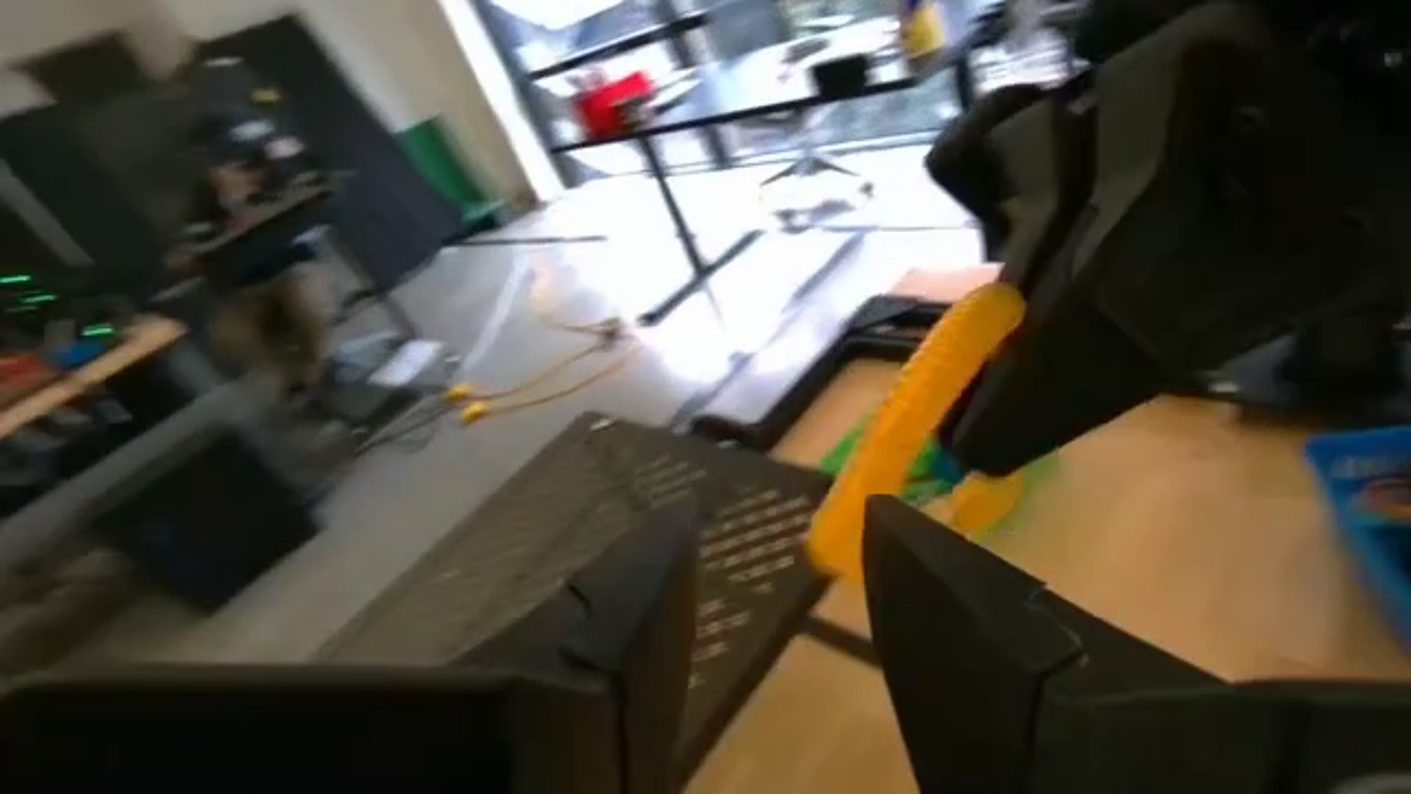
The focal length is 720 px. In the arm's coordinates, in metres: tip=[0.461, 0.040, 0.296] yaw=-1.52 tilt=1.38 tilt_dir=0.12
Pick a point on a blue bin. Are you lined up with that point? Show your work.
Blue bin: pixel (1354, 459)
Going straight down, the gripper lands: below the image
Offset right in the image ≈ 0.265 m
Offset up in the image ≈ 0.220 m
Image right, in the arm's axes = (cos(yaw), sin(yaw)) = (cos(-1.52), sin(-1.52)) = (0.051, -0.999)
Image up, in the arm's axes = (-sin(yaw), cos(yaw)) = (0.999, 0.051)
Move = offset right · image right + offset up · image up = 0.265 · (0.051, -0.999) + 0.220 · (0.999, 0.051) = (0.233, -0.254) m
Target = tip + move = (0.461, 0.040) + (0.233, -0.254) = (0.694, -0.214) m
Distance to move = √(0.233² + (-0.254)²) = 0.345 m
Lined up (within 0.02 m)? 0.345 ≥ 0.02, so no
